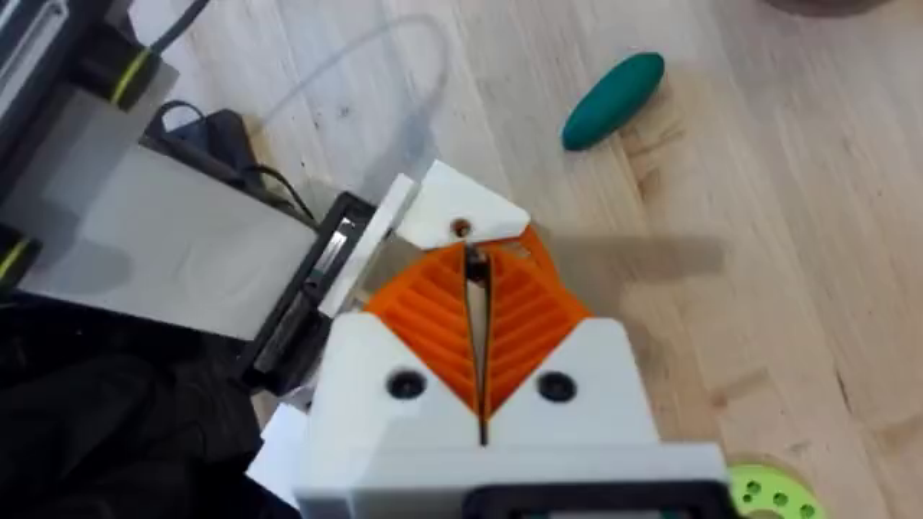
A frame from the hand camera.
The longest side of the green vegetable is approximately 0.093 m.
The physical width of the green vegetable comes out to 0.035 m.
